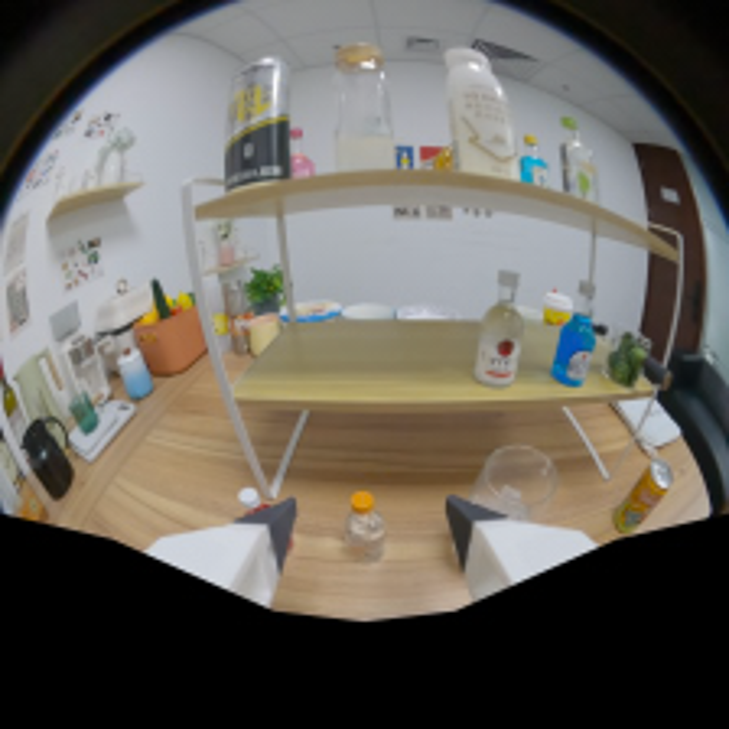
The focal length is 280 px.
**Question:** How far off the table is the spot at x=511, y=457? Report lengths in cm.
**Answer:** 12.5 cm

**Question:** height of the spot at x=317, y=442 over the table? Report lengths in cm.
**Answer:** 0.0 cm

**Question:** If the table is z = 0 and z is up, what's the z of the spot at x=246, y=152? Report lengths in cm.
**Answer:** 36.1 cm

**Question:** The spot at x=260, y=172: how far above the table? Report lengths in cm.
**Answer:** 34.2 cm

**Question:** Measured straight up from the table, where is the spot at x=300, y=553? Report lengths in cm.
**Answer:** 0.0 cm

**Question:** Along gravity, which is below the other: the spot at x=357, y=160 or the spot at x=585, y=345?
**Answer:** The spot at x=585, y=345

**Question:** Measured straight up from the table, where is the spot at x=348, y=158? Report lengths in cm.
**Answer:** 34.3 cm

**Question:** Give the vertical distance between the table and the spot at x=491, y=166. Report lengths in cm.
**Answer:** 33.9 cm

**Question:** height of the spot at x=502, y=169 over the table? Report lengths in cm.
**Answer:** 33.8 cm

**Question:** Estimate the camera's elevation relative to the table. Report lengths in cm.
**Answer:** 28.8 cm

